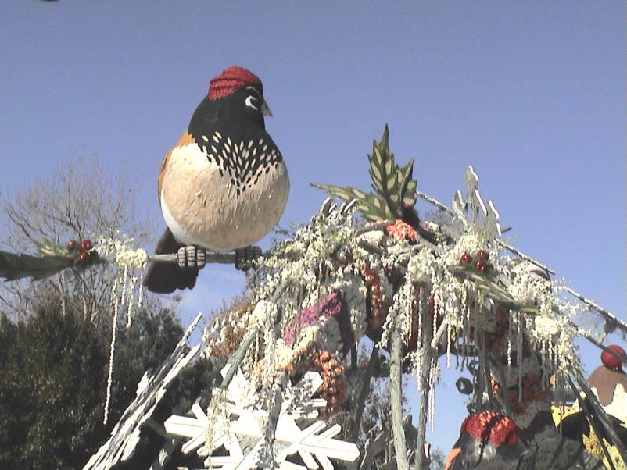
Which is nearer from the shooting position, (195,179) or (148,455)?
(195,179)

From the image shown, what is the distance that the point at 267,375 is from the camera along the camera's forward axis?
3891 mm

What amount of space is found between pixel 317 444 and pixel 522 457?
1130mm

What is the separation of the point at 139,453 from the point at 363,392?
2.75m

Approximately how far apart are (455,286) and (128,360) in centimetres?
833

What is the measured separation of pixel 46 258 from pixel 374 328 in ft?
6.69

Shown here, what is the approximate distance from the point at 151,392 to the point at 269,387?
8.70ft

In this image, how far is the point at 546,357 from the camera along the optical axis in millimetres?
4777

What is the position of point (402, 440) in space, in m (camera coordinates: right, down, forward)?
(0.47, 1.08, 3.88)

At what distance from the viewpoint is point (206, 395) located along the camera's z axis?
5.28 metres

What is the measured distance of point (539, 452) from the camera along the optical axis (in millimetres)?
4562

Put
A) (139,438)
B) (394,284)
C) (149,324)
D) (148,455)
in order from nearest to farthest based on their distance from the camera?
(394,284) → (139,438) → (148,455) → (149,324)

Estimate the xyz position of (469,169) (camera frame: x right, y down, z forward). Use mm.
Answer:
(1070, -448, 5062)

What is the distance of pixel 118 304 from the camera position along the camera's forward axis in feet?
12.9

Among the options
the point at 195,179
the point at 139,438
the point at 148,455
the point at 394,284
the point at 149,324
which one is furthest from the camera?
the point at 149,324

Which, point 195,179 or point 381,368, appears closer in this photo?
point 195,179

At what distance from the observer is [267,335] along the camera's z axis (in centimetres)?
384

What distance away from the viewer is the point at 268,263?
401cm

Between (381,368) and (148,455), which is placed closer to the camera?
(381,368)

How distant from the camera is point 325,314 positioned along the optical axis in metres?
4.34

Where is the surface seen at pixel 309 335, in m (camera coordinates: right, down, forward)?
(-0.02, 0.58, 4.27)

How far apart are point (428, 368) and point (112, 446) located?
299 centimetres

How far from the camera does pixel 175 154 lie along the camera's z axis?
3.94 metres
